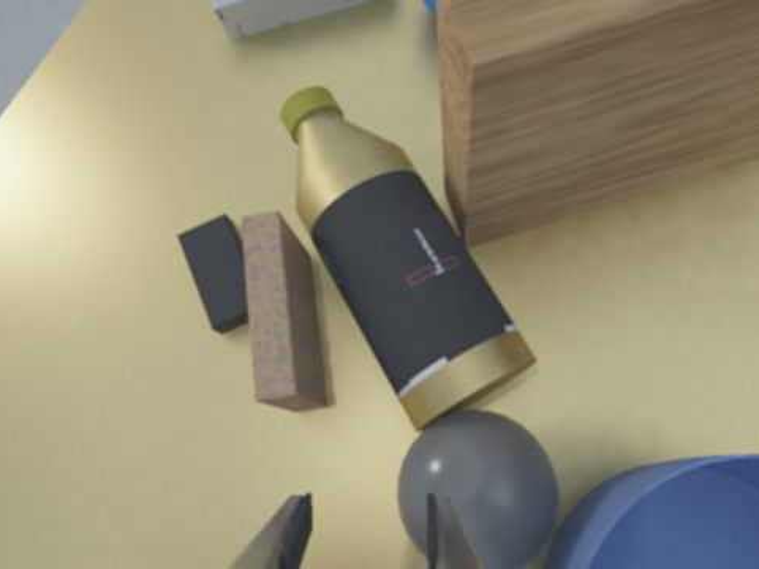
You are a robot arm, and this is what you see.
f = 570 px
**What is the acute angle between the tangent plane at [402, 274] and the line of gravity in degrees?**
83

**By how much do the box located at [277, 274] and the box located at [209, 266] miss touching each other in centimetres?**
0.8

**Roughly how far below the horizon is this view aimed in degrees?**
72

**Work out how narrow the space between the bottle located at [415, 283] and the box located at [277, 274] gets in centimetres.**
0.5

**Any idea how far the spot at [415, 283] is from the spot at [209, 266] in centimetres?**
12.2

